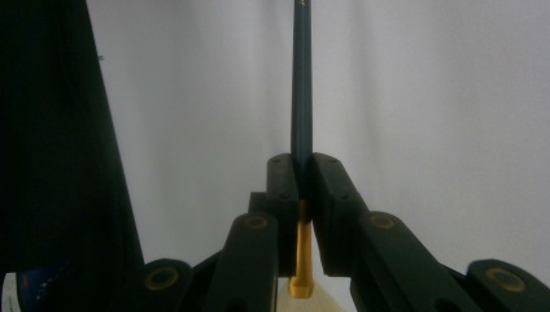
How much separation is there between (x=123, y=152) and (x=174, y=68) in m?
0.064

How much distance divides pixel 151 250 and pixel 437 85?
0.205m

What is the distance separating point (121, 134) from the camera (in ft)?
0.599

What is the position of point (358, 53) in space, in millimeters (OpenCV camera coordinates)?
(50, -60, 167)

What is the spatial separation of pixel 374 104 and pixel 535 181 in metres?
0.101

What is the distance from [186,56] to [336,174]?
0.449ft

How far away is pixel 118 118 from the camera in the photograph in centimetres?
18.2

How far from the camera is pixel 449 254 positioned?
16.7 centimetres

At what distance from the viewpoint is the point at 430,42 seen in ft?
0.533

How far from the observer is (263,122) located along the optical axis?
0.173m

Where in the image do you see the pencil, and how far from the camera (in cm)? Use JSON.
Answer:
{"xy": [301, 83], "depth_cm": 9.3}

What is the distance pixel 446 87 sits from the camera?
0.534 feet

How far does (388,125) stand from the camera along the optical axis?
6.57 inches

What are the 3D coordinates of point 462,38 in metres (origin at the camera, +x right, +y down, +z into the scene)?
(0.108, -0.067, 0.161)

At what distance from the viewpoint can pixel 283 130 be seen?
0.566 feet
